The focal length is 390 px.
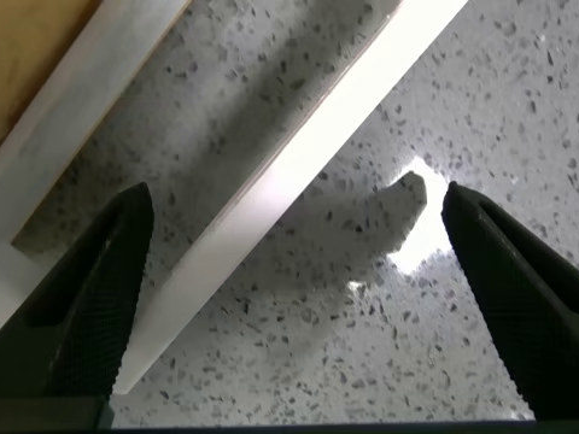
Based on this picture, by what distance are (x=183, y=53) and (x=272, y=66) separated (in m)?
0.029

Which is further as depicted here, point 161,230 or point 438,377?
point 438,377

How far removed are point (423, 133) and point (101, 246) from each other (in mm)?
108

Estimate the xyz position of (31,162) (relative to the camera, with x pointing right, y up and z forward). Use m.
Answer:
(-0.078, 0.017, 0.112)

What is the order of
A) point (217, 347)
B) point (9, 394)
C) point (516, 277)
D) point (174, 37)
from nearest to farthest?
point (9, 394) < point (516, 277) < point (174, 37) < point (217, 347)

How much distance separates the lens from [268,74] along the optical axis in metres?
0.128

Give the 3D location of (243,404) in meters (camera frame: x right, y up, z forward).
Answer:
(-0.018, -0.074, 0.152)

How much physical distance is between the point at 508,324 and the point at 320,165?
57mm

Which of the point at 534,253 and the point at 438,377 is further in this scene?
the point at 438,377

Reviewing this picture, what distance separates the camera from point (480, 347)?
0.509ft

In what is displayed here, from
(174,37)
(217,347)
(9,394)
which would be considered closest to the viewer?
(9,394)

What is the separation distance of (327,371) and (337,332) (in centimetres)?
1.7

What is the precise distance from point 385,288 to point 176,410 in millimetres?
94

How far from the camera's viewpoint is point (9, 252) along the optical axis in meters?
0.127

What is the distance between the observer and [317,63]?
0.420ft

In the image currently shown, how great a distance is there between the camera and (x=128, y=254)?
97 millimetres

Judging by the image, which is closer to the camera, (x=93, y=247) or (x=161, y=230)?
(x=93, y=247)

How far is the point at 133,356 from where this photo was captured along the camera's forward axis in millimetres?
107

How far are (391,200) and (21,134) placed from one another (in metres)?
0.118

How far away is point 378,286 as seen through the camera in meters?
0.146

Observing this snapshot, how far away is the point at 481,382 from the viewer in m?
0.158

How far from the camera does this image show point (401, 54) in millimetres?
90

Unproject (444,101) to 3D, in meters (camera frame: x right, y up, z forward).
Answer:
(0.052, 0.039, 0.134)
